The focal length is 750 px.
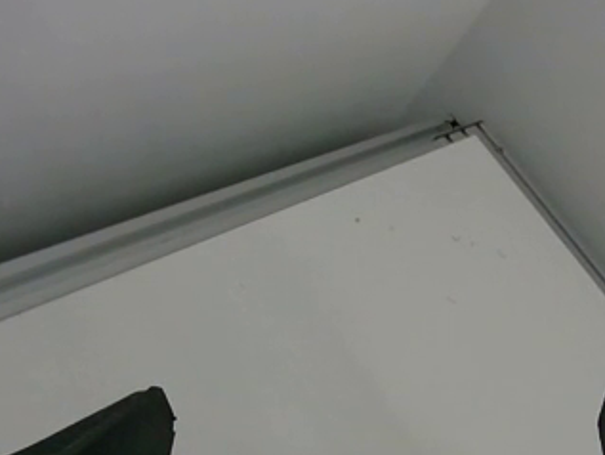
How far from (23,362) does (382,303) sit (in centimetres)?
25.9

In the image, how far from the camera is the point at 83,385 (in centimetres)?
44.4

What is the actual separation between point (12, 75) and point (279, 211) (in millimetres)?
207

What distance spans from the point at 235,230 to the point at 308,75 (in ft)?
0.604

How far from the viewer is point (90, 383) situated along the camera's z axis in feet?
1.465

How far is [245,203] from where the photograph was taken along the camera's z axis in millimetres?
595

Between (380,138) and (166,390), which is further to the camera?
(380,138)

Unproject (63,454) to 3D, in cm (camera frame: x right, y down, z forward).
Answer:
(-3.5, 3.3, 11.2)

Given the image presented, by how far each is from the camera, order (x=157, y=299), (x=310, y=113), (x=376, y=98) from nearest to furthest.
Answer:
(x=157, y=299)
(x=310, y=113)
(x=376, y=98)

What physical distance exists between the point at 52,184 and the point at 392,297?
26.2 centimetres

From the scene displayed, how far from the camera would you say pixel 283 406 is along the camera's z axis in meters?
0.487

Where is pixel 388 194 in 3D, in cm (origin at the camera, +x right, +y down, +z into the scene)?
(7.6, -2.9, 66.1)

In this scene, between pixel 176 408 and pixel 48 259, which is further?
pixel 48 259

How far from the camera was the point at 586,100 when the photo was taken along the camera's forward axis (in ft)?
2.431

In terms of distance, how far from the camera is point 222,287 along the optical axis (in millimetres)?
527

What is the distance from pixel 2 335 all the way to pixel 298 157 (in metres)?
0.419

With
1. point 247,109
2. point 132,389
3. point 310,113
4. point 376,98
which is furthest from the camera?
point 376,98

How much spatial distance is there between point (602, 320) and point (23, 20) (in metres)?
0.533

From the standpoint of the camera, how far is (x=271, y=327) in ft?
1.714

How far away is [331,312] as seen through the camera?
0.553 meters

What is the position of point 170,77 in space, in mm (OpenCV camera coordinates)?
(-90, -104, 563)

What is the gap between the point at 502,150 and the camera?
2.605 ft

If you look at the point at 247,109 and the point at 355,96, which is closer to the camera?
the point at 247,109
